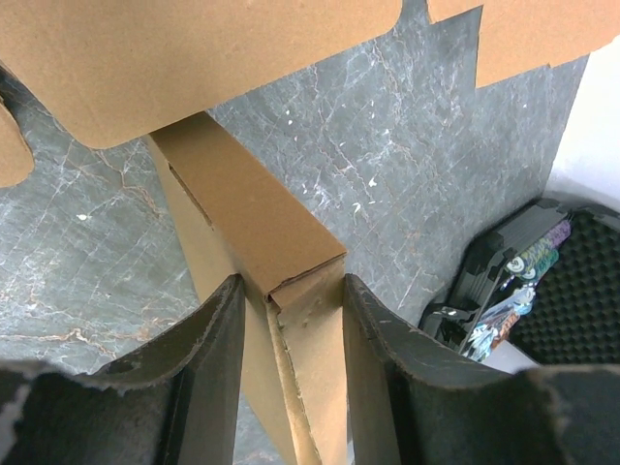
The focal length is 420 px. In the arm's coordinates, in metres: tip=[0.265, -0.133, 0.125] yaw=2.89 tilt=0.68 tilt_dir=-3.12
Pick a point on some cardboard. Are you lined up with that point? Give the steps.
Cardboard: at (250, 232)
Spot straight below the gripper: (292, 285)
Gap right in the picture ≈ -0.009 m
Gap up in the picture ≈ 0.022 m
Picture right, in the arm's axes = (cos(yaw), sin(yaw)) = (cos(2.89), sin(2.89)) = (-0.969, 0.249)
Picture up, in the arm's axes = (-sin(yaw), cos(yaw)) = (-0.249, -0.969)
Move = gap right × picture right + gap up × picture up = -0.009 × (-0.969, 0.249) + 0.022 × (-0.249, -0.969) = (0.003, -0.024) m
Target = tip + move = (0.265, -0.133) + (0.003, -0.024) = (0.268, -0.157) m
Distance to move = √(0.003² + (-0.024)²) = 0.024 m
Lined up (within 0.02 m)? 0.024 ≥ 0.02, so no
